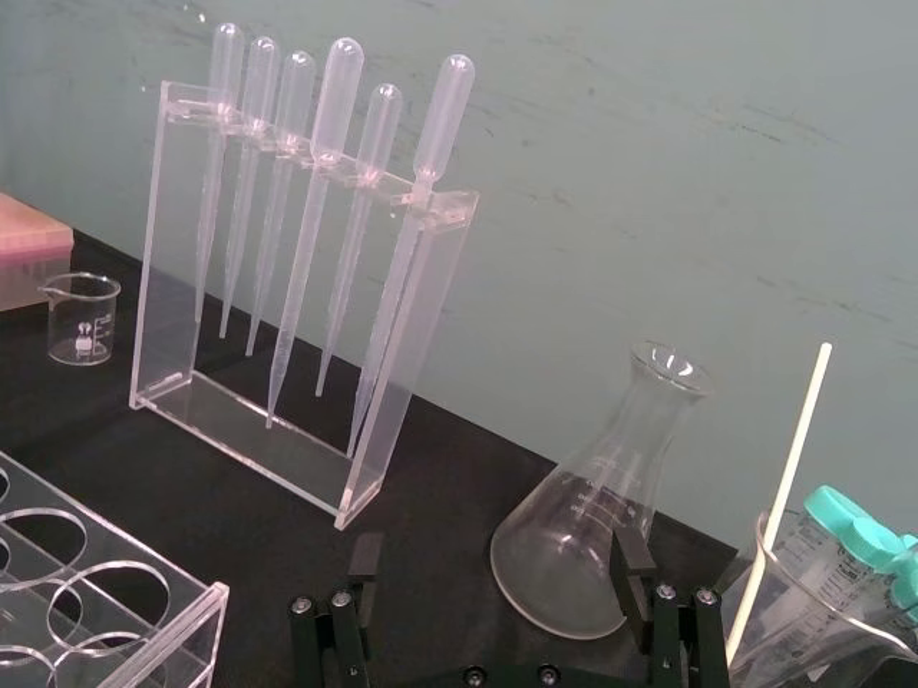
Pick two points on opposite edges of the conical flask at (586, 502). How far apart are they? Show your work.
Real size: about 15.4 cm
Edges: (540, 625), (646, 343)
Apparent size = sqrt((646 - 540)^2 + (625 - 343)^2) = 301 px
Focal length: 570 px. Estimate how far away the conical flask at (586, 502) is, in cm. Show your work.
Depth = focal length * real size / apparent size = 570 * 15.4 / 301 = 29.2 cm
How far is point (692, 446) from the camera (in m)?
0.654
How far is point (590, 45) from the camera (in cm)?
57.0
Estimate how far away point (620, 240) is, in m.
0.615
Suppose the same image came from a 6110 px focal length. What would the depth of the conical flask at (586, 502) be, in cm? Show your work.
Depth = focal length * real size / apparent size = 6110 * 15.4 / 301 = 312.6 cm
